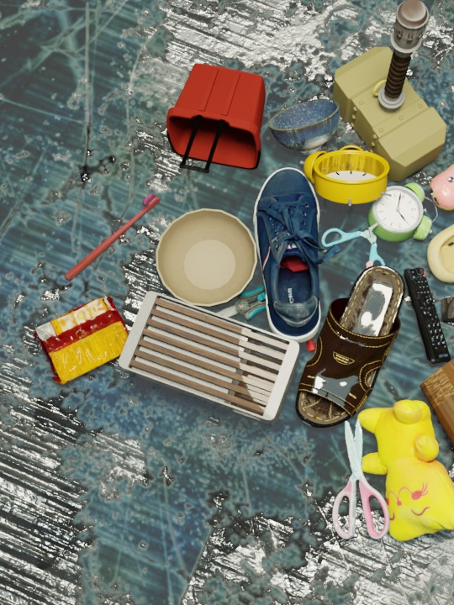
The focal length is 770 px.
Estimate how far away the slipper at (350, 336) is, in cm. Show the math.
Opposite edges: (384, 265), (317, 426)
True span parallel to the image plane ≈ 25.7 cm
Span in the image = √((384 − 317)² + (426 − 265)²) = 174 px
Distance = focal length × true span ÷ span in the image = 770 × 25.7 ÷ 174 = 113.7 cm
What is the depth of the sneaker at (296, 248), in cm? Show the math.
Opposite edges: (285, 168), (312, 350)
True span parallel to the image plane ≈ 27.1 cm
Span in the image = √((312 − 285)² + (350 − 168)²) = 184 px
Distance = focal length × true span ÷ span in the image = 770 × 27.1 ÷ 184 = 113.4 cm
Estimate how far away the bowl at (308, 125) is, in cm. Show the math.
Opposite edges: (273, 136), (339, 115)
True span parallel to the image plane ≈ 11.0 cm
Span in the image = √((339 − 273)² + (136 − 115)²) = 69 px
Distance = focal length × true span ÷ span in the image = 770 × 11.0 ÷ 69 = 122.8 cm
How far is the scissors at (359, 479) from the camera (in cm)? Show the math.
Opposite edges: (347, 421), (347, 539)
True span parallel to the image plane ≈ 17.0 cm
Span in the image = 539 − 421 = 118 px
Distance = focal length × true span ÷ span in the image = 770 × 17.0 ÷ 118 = 110.9 cm
